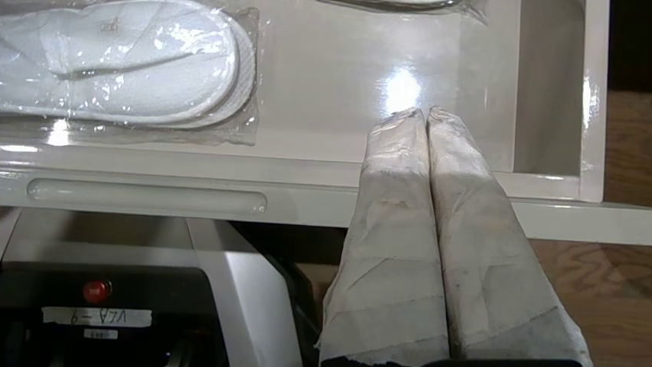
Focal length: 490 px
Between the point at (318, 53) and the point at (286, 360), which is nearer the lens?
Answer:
Going with the point at (318, 53).
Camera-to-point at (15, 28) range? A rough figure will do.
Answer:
That's 0.44 m.
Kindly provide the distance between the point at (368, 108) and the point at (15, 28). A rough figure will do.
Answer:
It's about 0.30 m.
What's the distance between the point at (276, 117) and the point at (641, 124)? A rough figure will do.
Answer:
It comes to 0.68 m.
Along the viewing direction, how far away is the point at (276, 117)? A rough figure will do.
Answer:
Approximately 0.45 m.
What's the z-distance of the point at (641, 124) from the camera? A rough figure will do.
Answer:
It's about 0.78 m away.
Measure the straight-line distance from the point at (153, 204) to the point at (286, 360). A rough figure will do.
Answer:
The distance is about 0.40 m.
